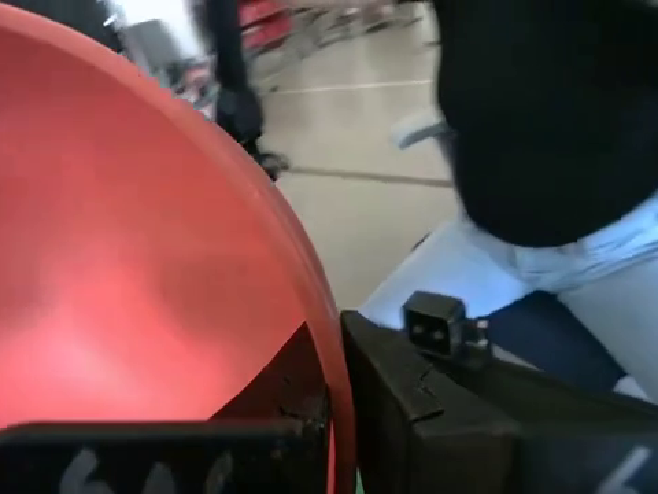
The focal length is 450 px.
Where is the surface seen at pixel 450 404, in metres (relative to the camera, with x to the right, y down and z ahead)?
(0.017, 0.022, 0.063)

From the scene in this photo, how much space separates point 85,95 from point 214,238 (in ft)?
0.150

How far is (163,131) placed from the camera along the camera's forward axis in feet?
0.331

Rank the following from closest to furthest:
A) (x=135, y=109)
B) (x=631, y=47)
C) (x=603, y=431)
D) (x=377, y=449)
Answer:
(x=603, y=431) < (x=377, y=449) < (x=135, y=109) < (x=631, y=47)

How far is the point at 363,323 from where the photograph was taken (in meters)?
0.097

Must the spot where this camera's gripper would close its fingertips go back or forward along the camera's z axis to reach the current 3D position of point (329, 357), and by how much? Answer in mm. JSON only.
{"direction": "back", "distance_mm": 30}

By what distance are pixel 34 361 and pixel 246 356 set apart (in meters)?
0.073

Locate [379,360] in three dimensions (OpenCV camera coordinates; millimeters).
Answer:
(8, 20, 77)

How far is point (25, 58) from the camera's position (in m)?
0.093

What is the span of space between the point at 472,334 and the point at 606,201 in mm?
358

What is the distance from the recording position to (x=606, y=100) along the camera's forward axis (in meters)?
0.514

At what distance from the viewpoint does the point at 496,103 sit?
56.9 cm

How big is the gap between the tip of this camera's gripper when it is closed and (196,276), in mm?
45

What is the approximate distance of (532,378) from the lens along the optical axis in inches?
13.33

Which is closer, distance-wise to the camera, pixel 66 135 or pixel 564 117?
pixel 66 135

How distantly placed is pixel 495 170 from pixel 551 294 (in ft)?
0.775

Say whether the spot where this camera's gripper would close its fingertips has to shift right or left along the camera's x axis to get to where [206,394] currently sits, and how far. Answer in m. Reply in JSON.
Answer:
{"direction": "left", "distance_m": 0.039}

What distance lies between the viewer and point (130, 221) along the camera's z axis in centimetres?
12.4

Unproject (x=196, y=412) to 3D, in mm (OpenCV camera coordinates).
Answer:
(-41, 51, 132)

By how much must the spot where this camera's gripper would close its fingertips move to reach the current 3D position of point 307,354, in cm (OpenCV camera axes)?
(-0.6, -0.1, -3.1)

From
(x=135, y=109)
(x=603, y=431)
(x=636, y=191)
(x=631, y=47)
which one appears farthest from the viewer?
(x=636, y=191)

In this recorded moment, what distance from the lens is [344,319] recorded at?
99mm

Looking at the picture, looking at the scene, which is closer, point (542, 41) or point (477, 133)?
point (542, 41)

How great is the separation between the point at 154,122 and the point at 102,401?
9.2cm

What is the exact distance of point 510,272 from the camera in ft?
2.342
